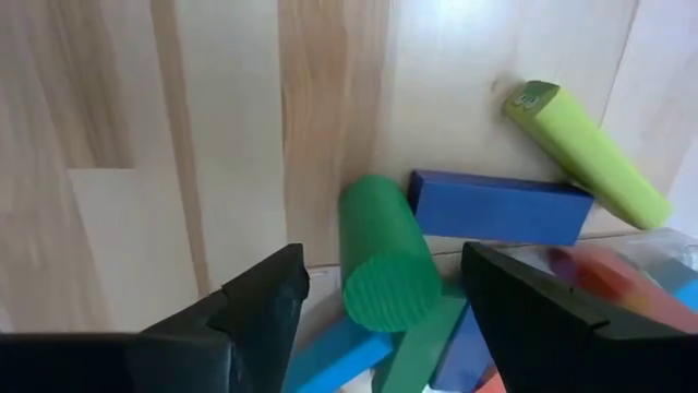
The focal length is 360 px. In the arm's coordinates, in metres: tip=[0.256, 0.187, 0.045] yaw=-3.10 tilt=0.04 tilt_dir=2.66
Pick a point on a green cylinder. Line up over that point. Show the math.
Green cylinder: pixel (380, 253)
Spot straight below the gripper: (389, 258)
Error right in the picture ~ -0.005 m
Error up in the picture ~ 0.007 m
Picture right, in the arm's axes = (cos(yaw), sin(yaw)) = (cos(-3.10), sin(-3.10)) = (-0.999, -0.042)
Picture up, in the arm's axes = (-sin(yaw), cos(yaw)) = (0.042, -0.999)
Move = error right * picture right + error up * picture up = -0.005 * (-0.999, -0.042) + 0.007 * (0.042, -0.999) = (0.005, -0.007) m
Target = tip + move = (0.256, 0.187) + (0.005, -0.007) = (0.261, 0.180) m
Length of the move = sqrt(0.005**2 + (-0.007)**2) = 0.009 m
Lined up before the move (within 0.02 m)? 0.009 < 0.02, so yes
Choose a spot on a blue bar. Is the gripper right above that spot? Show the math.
Blue bar: pixel (496, 207)
Spot straight below the gripper: (389, 258)
Error right in the picture ~ 0.048 m
Error up in the picture ~ 0.000 m
Picture right, in the arm's axes = (cos(yaw), sin(yaw)) = (cos(-3.10), sin(-3.10)) = (-0.999, -0.042)
Picture up, in the arm's axes = (-sin(yaw), cos(yaw)) = (0.042, -0.999)
Move = error right * picture right + error up * picture up = 0.048 * (-0.999, -0.042) + 0.000 * (0.042, -0.999) = (-0.048, -0.002) m
Target = tip + move = (0.256, 0.187) + (-0.048, -0.002) = (0.208, 0.185) m
Length of the move = sqrt((-0.048)**2 + (-0.002)**2) = 0.048 m
Lined up (within 0.02 m)? 0.048 >= 0.02, so no
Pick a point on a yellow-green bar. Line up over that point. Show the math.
Yellow-green bar: pixel (588, 155)
Spot straight below the gripper: (389, 258)
Error right in the picture ~ 0.075 m
Error up in the picture ~ 0.024 m
Picture right, in the arm's axes = (cos(yaw), sin(yaw)) = (cos(-3.10), sin(-3.10)) = (-0.999, -0.042)
Picture up, in the arm's axes = (-sin(yaw), cos(yaw)) = (0.042, -0.999)
Move = error right * picture right + error up * picture up = 0.075 * (-0.999, -0.042) + 0.024 * (0.042, -0.999) = (-0.074, -0.027) m
Target = tip + move = (0.256, 0.187) + (-0.074, -0.027) = (0.182, 0.160) m
Length of the move = sqrt((-0.074)**2 + (-0.027)**2) = 0.079 m
Lined up before the move (within 0.02 m)? 0.079 >= 0.02, so no
